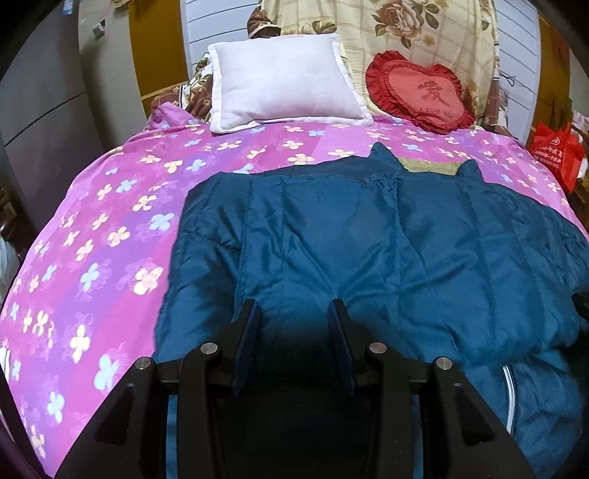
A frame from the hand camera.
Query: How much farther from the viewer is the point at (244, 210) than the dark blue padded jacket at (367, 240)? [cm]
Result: About 3.5 cm further away.
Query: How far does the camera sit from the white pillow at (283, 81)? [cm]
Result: Depth: 45.0 cm.
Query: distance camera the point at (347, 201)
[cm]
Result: Roughly 14.0 cm.
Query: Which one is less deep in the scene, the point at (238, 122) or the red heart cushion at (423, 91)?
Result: the point at (238, 122)
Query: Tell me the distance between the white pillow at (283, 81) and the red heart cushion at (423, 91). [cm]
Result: About 50.4 cm apart.
